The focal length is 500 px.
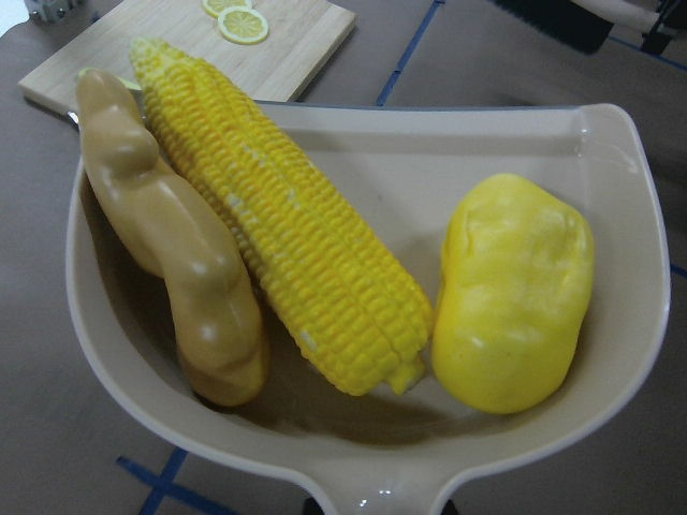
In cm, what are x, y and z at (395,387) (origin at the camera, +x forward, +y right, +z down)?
(17.6, 1.8, 4.5)

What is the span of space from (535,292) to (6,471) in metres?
0.373

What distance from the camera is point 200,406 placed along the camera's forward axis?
169 mm

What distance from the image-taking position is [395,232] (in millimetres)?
227

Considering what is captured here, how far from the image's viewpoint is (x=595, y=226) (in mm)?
216

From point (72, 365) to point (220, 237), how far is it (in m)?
0.296

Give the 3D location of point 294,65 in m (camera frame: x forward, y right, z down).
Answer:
(0.567, -0.056, -0.221)

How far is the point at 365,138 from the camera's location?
23.7cm

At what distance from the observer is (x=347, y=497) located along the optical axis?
13.7 cm

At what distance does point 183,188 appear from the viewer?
17.0cm

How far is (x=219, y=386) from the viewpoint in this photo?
169mm

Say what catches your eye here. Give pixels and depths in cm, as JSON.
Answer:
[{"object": "corn", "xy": [291, 237], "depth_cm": 17.7}]

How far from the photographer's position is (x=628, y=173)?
20.8cm

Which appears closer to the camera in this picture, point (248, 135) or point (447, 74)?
point (248, 135)

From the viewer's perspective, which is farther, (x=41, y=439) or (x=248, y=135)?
(x=41, y=439)

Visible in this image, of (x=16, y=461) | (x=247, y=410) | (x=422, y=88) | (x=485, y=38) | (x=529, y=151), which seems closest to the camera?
(x=247, y=410)

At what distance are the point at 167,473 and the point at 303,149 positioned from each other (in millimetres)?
259

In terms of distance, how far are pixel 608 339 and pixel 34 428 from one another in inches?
14.94
